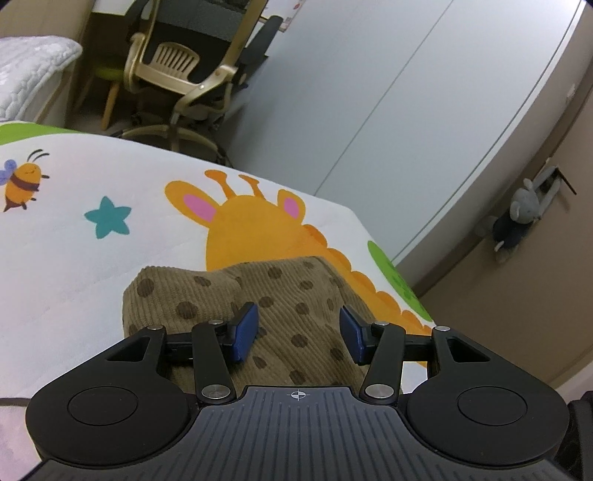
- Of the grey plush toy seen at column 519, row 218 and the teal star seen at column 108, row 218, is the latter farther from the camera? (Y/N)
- N
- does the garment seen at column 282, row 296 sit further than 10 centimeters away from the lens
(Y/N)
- Y
